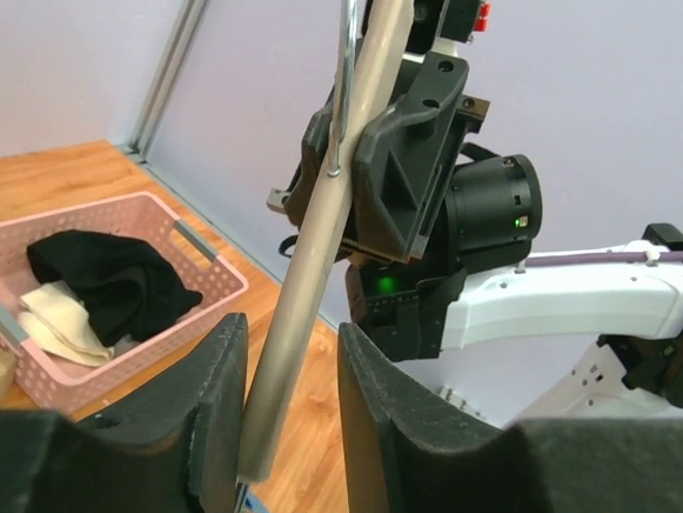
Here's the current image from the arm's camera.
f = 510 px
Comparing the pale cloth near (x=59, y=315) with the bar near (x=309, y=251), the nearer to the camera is the bar.
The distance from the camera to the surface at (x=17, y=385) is 47.4 cm.
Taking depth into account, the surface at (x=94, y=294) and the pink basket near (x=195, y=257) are 20.6 cm apart.
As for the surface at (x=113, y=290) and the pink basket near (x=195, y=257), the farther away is the pink basket near (x=195, y=257).
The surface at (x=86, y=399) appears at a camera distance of 48.9 cm.
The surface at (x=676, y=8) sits 63.2 cm from the camera.
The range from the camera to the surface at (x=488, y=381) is 87.6 cm.
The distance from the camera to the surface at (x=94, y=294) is 53.2 cm.
